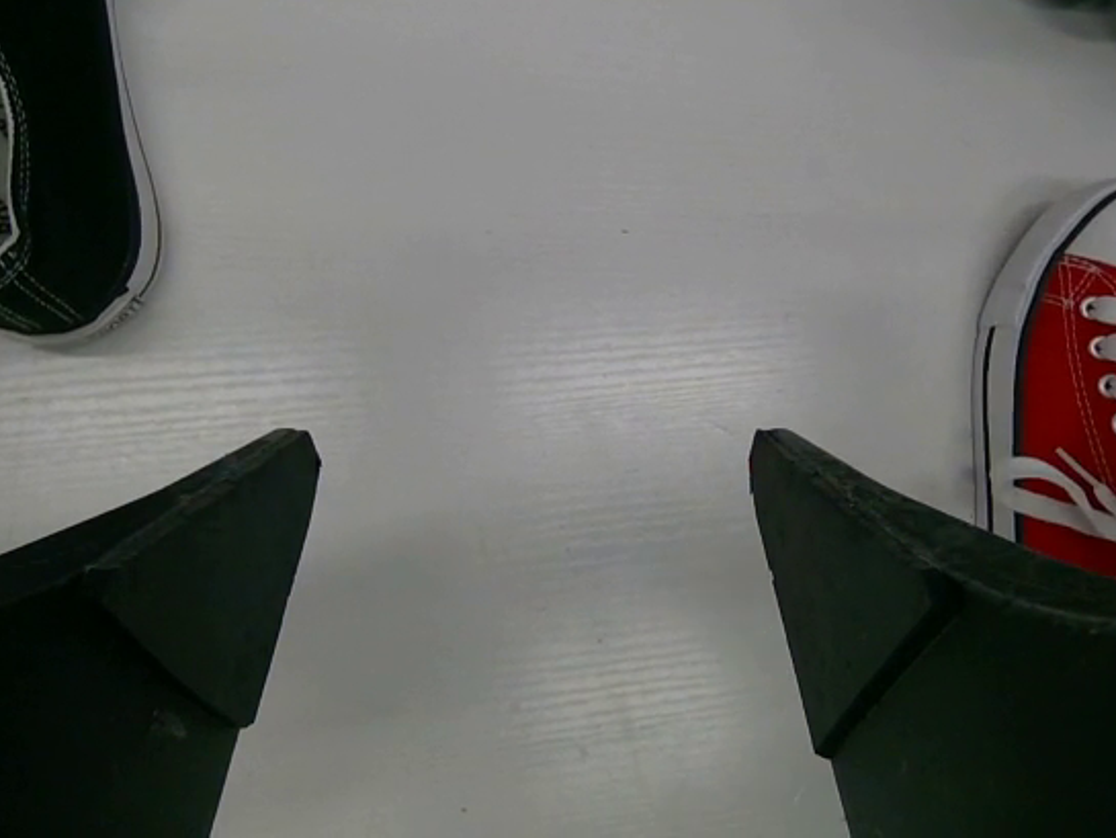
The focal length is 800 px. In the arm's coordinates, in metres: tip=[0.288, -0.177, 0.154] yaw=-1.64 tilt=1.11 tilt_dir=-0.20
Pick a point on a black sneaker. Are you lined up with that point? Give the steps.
Black sneaker: at (27, 181)
Spot straight below the gripper: (437, 483)
Offset right in the image ~ -0.118 m
Offset up in the image ~ 0.074 m
Image right, in the arm's axes = (cos(yaw), sin(yaw)) = (cos(-1.64), sin(-1.64)) = (-0.069, -0.998)
Image up, in the arm's axes = (-sin(yaw), cos(yaw)) = (0.998, -0.069)
Move = offset right * image right + offset up * image up = -0.118 * (-0.069, -0.998) + 0.074 * (0.998, -0.069) = (0.082, 0.113) m
Goal = tip + move = (0.288, -0.177) + (0.082, 0.113) = (0.370, -0.064) m
Length of the move = sqrt(0.082**2 + 0.113**2) = 0.140 m
Lined up (within 0.02 m)? 0.140 >= 0.02, so no
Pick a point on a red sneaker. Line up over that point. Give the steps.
Red sneaker: at (1096, 326)
Spot straight below the gripper: (437, 483)
Offset right in the image ~ 0.263 m
Offset up in the image ~ 0.065 m
Image right, in the arm's axes = (cos(yaw), sin(yaw)) = (cos(-1.64), sin(-1.64)) = (-0.069, -0.998)
Image up, in the arm's axes = (-sin(yaw), cos(yaw)) = (0.998, -0.069)
Move = offset right * image right + offset up * image up = 0.263 * (-0.069, -0.998) + 0.065 * (0.998, -0.069) = (0.047, -0.267) m
Goal = tip + move = (0.288, -0.177) + (0.047, -0.267) = (0.335, -0.444) m
Length of the move = sqrt(0.047**2 + (-0.267)**2) = 0.271 m
Already lined up (within 0.02 m)? 0.271 >= 0.02, so no
